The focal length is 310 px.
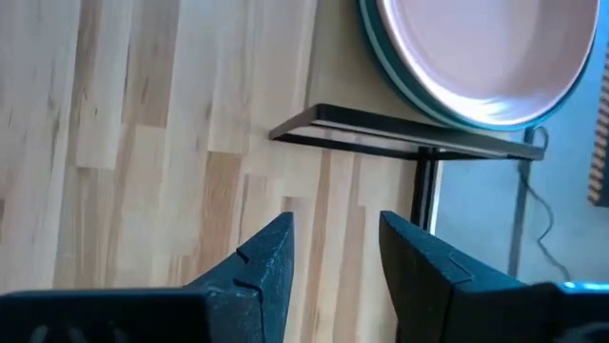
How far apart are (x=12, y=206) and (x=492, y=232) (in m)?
1.81

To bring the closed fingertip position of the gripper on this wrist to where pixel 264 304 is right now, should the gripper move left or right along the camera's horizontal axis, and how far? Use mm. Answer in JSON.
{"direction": "left", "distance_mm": 19}

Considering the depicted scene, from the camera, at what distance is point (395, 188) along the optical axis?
420mm

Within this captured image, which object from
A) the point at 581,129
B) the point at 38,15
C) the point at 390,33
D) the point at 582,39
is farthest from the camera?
the point at 581,129

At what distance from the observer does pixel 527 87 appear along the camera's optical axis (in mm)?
229

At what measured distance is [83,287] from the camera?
12.34 inches

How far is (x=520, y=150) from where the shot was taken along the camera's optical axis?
0.826ft

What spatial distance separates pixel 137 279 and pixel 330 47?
0.30m

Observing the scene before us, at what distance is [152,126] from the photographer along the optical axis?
32.5 centimetres

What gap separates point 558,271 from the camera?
176.4cm

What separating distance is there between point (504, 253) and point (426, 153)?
1572mm

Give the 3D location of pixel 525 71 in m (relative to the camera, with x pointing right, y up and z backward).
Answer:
(0.164, 0.077, -0.233)

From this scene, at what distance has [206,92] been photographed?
339 millimetres

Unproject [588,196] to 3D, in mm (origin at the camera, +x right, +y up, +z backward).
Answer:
(1639, -143, -1801)

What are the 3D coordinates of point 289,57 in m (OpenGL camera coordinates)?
(-0.024, 0.136, -0.366)

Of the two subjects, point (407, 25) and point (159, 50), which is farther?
point (159, 50)

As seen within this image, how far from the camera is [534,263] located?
5.587 ft

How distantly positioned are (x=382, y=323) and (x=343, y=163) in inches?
9.03

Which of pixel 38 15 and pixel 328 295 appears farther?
pixel 328 295

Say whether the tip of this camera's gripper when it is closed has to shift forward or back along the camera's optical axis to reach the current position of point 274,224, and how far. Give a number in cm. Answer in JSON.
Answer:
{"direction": "back", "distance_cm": 1.7}

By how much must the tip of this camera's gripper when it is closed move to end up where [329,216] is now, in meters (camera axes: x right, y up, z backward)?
(0.014, -0.038, -0.284)

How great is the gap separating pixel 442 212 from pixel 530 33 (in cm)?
136.4

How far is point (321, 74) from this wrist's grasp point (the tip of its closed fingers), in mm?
146

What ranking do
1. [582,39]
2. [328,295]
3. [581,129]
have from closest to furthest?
[582,39] < [328,295] < [581,129]

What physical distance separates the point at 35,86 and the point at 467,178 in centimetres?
161.5

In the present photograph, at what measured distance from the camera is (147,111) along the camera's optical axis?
1.057 feet
